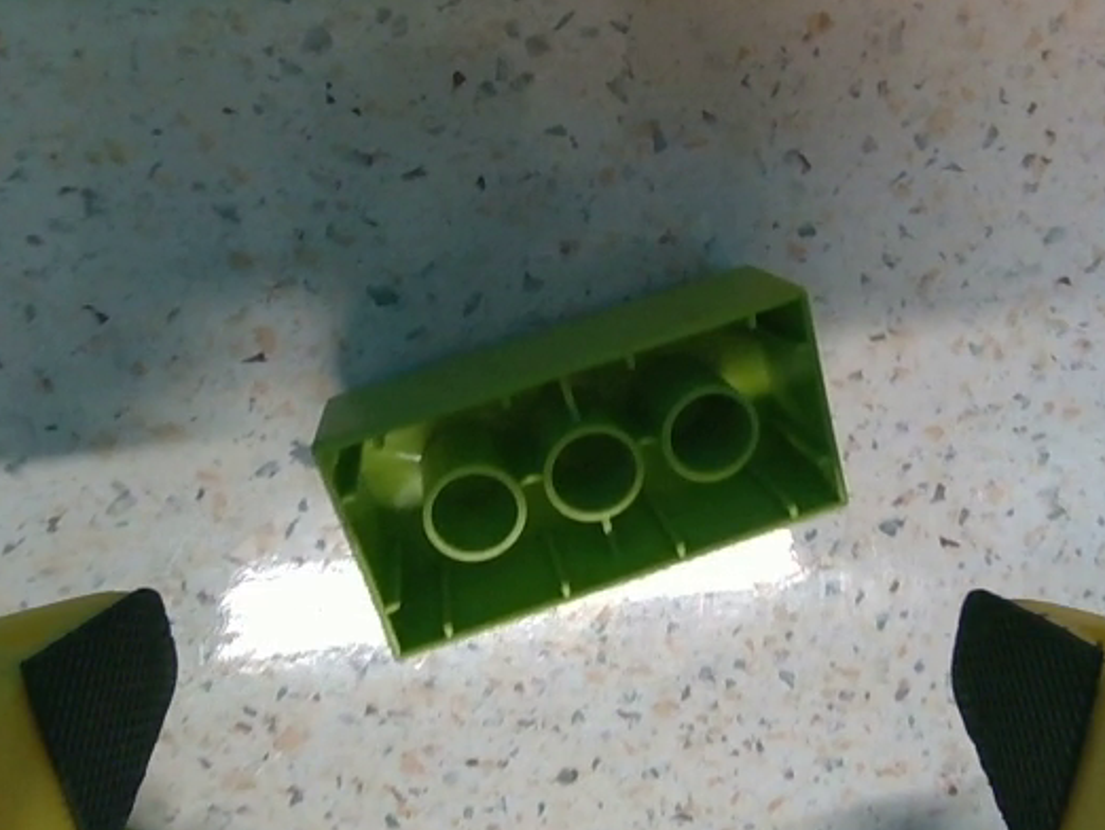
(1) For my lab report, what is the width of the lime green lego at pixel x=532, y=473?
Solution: 3.5 cm.
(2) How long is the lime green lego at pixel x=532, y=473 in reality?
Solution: 6.3 cm.
